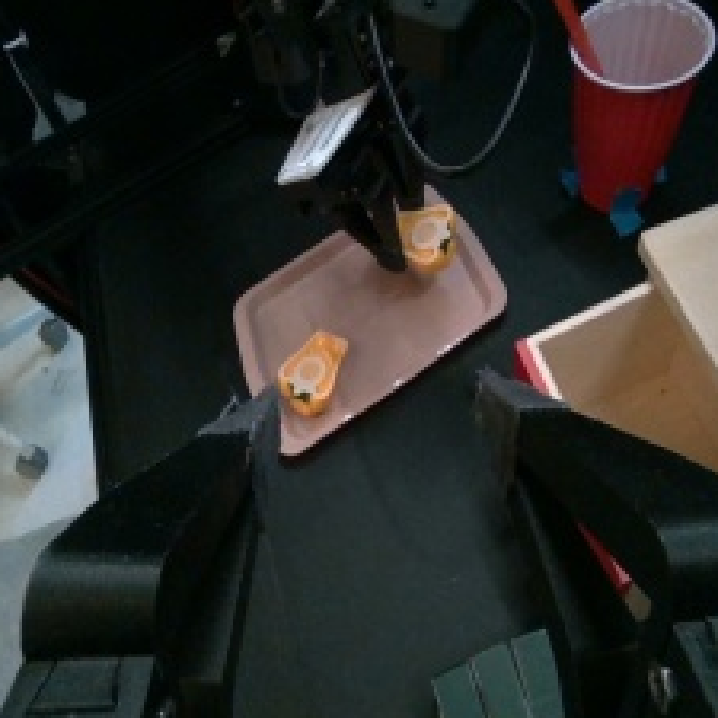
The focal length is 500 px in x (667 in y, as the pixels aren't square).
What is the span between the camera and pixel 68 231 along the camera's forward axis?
1.868ft

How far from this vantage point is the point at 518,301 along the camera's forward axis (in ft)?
1.330

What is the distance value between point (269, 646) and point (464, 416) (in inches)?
6.94

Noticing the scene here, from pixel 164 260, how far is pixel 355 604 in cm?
34.7

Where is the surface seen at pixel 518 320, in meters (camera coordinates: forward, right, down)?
(0.396, 0.126, -0.023)

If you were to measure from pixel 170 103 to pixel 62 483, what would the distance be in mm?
808

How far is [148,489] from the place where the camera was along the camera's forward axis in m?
0.089

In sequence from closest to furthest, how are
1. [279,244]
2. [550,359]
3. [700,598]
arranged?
[700,598] → [550,359] → [279,244]

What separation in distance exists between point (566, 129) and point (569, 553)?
46.3 centimetres

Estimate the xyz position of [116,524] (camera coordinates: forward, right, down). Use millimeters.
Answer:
(79, -38, 20)

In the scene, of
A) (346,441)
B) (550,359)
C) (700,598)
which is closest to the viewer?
(700,598)

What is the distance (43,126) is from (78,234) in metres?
0.146

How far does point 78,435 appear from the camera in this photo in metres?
1.212

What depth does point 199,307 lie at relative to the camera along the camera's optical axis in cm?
47.7

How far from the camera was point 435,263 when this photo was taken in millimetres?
398

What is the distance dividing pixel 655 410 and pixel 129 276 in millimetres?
487

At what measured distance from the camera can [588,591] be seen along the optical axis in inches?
4.27

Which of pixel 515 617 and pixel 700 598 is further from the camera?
pixel 515 617

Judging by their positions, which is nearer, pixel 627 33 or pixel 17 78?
pixel 627 33

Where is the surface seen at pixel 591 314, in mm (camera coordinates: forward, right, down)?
(284, 132, -19)

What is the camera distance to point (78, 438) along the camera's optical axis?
120.6cm

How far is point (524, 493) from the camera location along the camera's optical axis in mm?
122

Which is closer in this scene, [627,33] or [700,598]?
[700,598]
